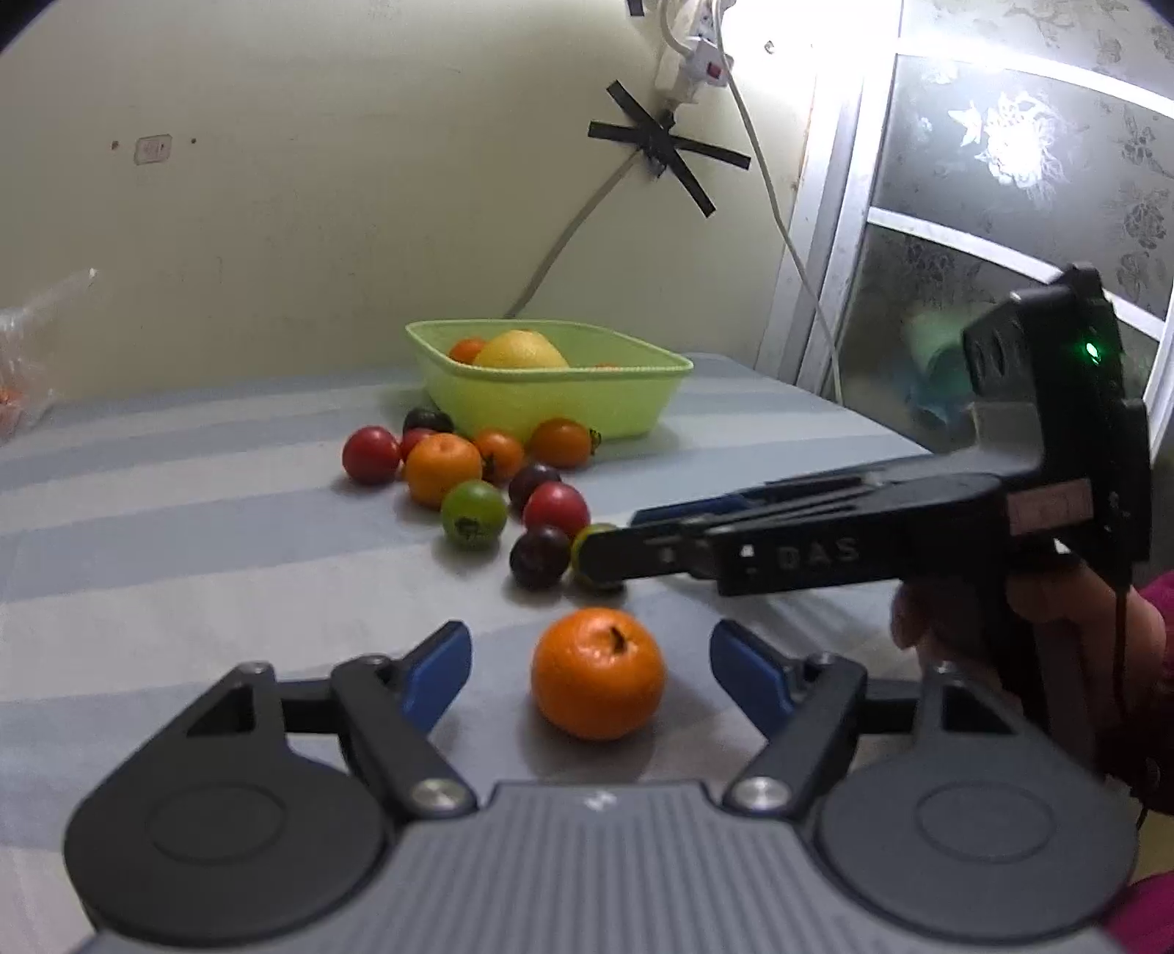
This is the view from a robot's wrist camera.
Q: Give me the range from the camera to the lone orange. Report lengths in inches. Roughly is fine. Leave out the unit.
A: 5
